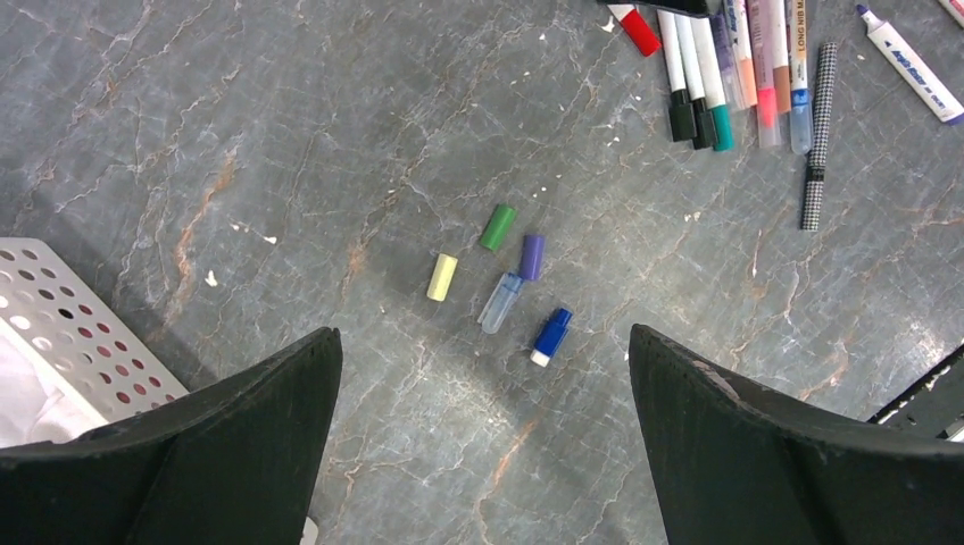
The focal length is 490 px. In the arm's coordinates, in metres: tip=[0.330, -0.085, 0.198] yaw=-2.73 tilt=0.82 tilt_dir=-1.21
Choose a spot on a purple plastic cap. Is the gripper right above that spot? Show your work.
Purple plastic cap: pixel (533, 243)
Where the gripper would land: (473, 285)
Offset right in the picture ≈ 0.041 m
Offset up in the picture ≈ 0.028 m
Picture right, in the arm's axes = (cos(yaw), sin(yaw)) = (cos(-2.73), sin(-2.73)) = (-0.916, -0.400)
Picture up, in the arm's axes = (-sin(yaw), cos(yaw)) = (0.400, -0.916)
Move = offset right * picture right + offset up * picture up = 0.041 * (-0.916, -0.400) + 0.028 * (0.400, -0.916) = (-0.026, -0.042) m
New position = tip + move = (0.330, -0.085) + (-0.026, -0.042) = (0.304, -0.127) m
Distance to move = sqrt((-0.026)^2 + (-0.042)^2) = 0.049 m
Lined up (within 0.02 m)? 0.049 >= 0.02, so no
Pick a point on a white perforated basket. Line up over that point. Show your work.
White perforated basket: pixel (61, 328)
Where the gripper would land: (473, 285)
Offset right in the picture ≈ -0.228 m
Offset up in the picture ≈ -0.016 m
Picture right, in the arm's axes = (cos(yaw), sin(yaw)) = (cos(-2.73), sin(-2.73)) = (-0.916, -0.400)
Picture up, in the arm's axes = (-sin(yaw), cos(yaw)) = (0.400, -0.916)
Move = offset right * picture right + offset up * picture up = -0.228 * (-0.916, -0.400) + (-0.016) * (0.400, -0.916) = (0.202, 0.106) m
New position = tip + move = (0.330, -0.085) + (0.202, 0.106) = (0.532, 0.021) m
Distance to move = sqrt(0.202^2 + 0.106^2) = 0.228 m
Already lined up (within 0.02 m)? 0.228 >= 0.02, so no
